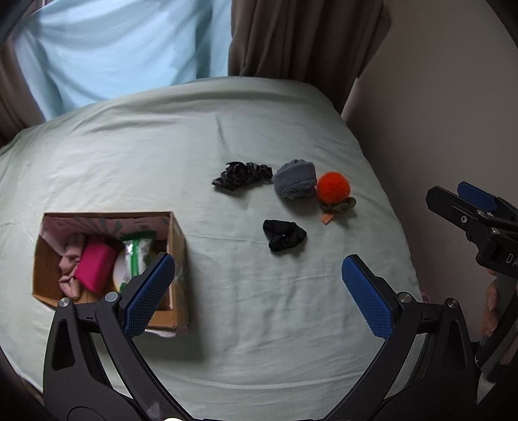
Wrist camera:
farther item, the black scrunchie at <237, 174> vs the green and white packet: The black scrunchie
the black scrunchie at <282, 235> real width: 0.059 m
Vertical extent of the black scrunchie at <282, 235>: 0.028 m
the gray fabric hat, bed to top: 0.067 m
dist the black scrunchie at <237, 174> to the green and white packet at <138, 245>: 0.226 m
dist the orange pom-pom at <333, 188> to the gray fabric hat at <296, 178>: 0.078 m
